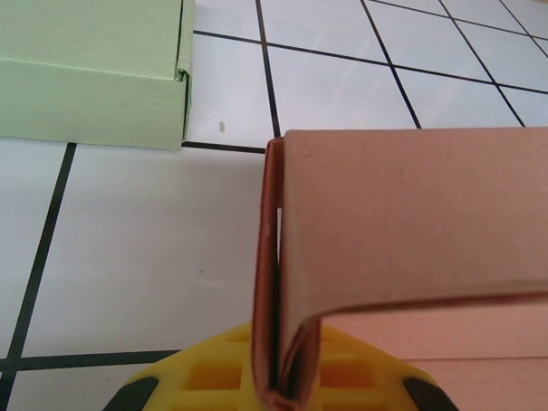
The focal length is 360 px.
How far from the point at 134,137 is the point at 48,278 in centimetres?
6.9

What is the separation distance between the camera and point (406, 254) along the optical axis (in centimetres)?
6.2

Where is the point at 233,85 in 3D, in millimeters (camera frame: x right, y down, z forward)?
(-24, -71, 213)

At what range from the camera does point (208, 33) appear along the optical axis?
0.237 metres

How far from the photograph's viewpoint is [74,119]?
0.496ft

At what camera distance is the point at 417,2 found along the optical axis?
353 mm

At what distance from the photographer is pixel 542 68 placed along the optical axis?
0.338m

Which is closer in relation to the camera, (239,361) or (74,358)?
(239,361)

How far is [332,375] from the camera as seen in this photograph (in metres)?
0.071

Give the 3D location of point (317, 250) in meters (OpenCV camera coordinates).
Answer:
(0.008, 0.008, 0.065)

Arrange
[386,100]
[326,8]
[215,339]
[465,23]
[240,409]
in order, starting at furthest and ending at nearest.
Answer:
[465,23], [326,8], [386,100], [215,339], [240,409]

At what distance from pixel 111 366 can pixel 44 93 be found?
10.6cm

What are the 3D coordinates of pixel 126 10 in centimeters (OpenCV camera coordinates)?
(-6.6, -8.8, 16.1)

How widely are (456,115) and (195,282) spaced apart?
22.0cm

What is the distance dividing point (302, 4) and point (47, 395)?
11.95 inches

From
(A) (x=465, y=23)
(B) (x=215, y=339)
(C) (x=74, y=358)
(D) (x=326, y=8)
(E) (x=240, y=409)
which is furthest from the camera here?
(A) (x=465, y=23)

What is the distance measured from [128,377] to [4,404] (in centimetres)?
3.4

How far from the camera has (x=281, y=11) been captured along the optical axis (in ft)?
0.909

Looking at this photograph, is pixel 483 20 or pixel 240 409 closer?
pixel 240 409

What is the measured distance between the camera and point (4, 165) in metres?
0.149

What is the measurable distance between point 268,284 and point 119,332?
0.079m

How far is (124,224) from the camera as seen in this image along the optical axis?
148 mm
